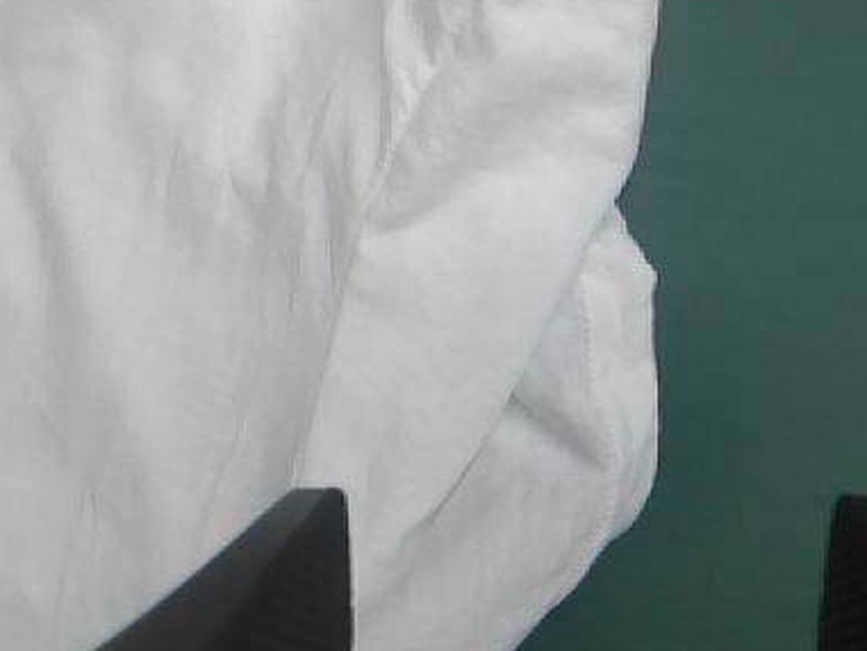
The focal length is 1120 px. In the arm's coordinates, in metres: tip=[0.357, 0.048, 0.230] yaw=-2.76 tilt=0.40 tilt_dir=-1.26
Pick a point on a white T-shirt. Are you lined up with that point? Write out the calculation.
White T-shirt: at (246, 80)
Where the gripper would land: (561, 438)
Gap right in the picture ≈ -0.075 m
Gap up in the picture ≈ 0.081 m
Picture right, in the arm's axes = (cos(yaw), sin(yaw)) = (cos(-2.76), sin(-2.76)) = (-0.928, -0.372)
Picture up, in the arm's axes = (-sin(yaw), cos(yaw)) = (0.372, -0.928)
Move = gap right · picture right + gap up · picture up = -0.075 · (-0.928, -0.372) + 0.081 · (0.372, -0.928) = (0.100, -0.047) m
Target = tip + move = (0.357, 0.048) + (0.100, -0.047) = (0.457, 0.001) m
Length of the move = √(0.100² + (-0.047)²) = 0.110 m
Lined up (within 0.02 m)? 0.110 ≥ 0.02, so no
